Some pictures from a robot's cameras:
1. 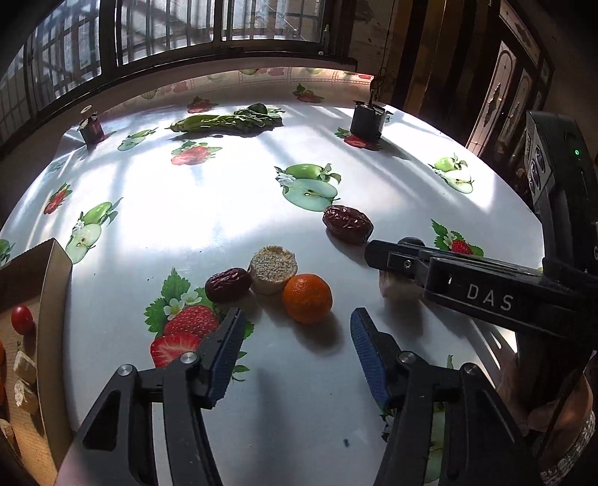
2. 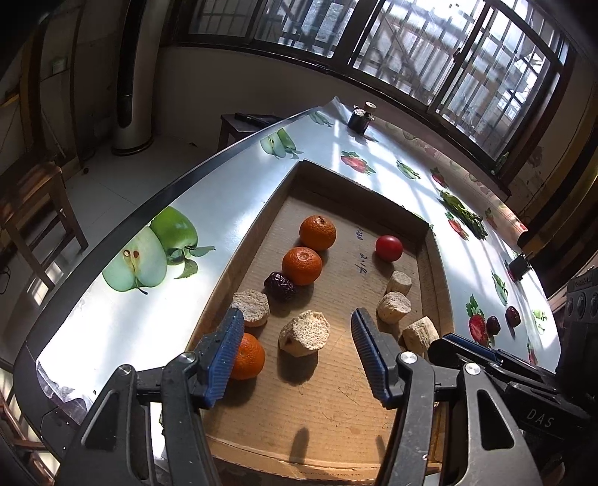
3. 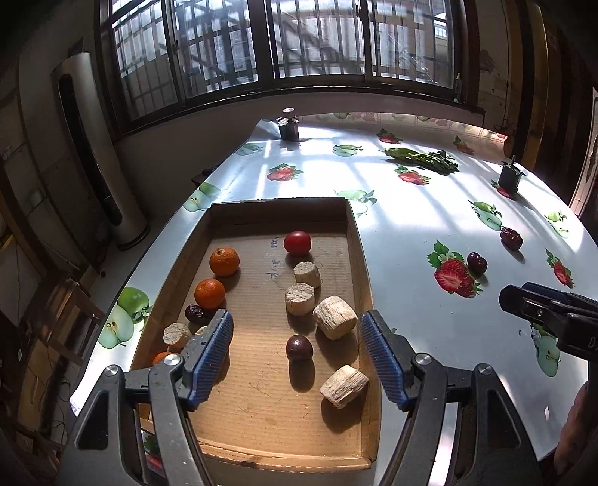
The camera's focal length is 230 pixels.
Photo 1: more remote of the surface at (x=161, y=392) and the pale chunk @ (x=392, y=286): The pale chunk @ (x=392, y=286)
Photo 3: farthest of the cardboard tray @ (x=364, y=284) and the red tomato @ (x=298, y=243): The red tomato
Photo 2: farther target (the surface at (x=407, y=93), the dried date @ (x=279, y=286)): The surface at (x=407, y=93)
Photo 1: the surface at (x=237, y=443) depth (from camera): 3.7 in
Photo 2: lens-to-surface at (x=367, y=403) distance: 5.7 in
